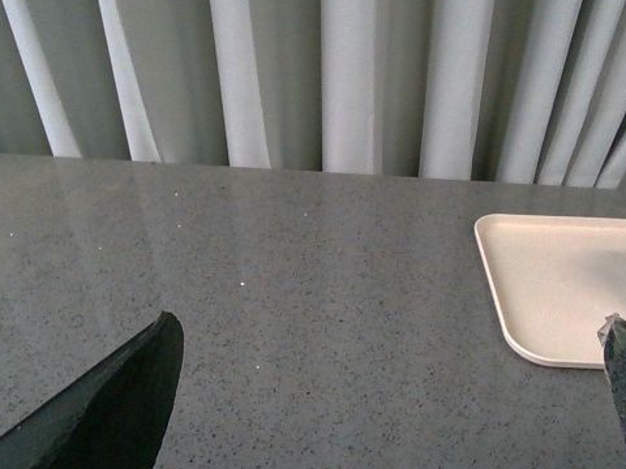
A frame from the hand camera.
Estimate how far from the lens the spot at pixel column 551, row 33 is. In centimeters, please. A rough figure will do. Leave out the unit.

55

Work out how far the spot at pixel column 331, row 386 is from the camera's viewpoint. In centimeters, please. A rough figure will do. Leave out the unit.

39

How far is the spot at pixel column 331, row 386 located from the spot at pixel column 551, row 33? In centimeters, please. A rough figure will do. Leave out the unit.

44

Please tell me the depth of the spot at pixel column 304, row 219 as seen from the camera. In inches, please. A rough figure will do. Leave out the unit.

23

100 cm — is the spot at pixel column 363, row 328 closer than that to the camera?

yes

